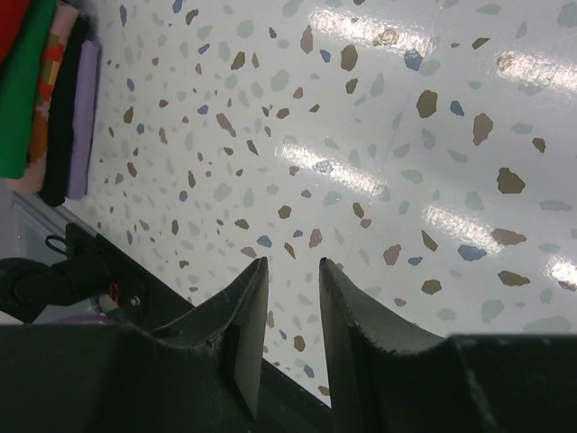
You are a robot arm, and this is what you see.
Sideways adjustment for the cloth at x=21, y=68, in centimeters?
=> left 29.5 centimeters
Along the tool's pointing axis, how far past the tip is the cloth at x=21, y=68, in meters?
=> 0.287 meters
